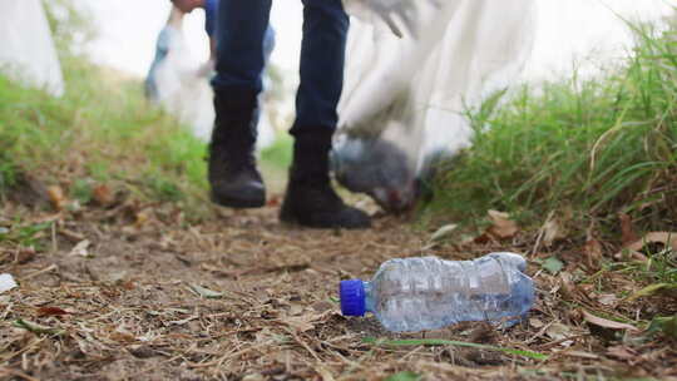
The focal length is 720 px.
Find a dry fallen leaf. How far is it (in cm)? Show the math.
Location: (607, 322)
Edges: (583, 316), (638, 330)
Apparent size = √((638 - 583)² + (330 - 316)²) = 57 px
True size ≈ 6.2 cm
Depth = focal length × true size / apparent size = 720 × 6.2 / 57 = 78.3 cm
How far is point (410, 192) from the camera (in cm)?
142.1
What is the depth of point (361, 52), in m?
1.422
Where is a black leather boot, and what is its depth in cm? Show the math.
Location: (235, 152)
Edges: (233, 92), (237, 207)
Apparent size = √((237 - 233)² + (207 - 92)²) = 115 px
True size ≈ 21.8 cm
Depth = focal length × true size / apparent size = 720 × 21.8 / 115 = 136.5 cm
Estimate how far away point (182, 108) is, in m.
1.977
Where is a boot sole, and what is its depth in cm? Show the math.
Location: (238, 202)
Edges: (212, 201), (265, 204)
Apparent size = √((265 - 212)² + (204 - 201)²) = 53 px
True size ≈ 9.8 cm
Depth = focal length × true size / apparent size = 720 × 9.8 / 53 = 133.1 cm
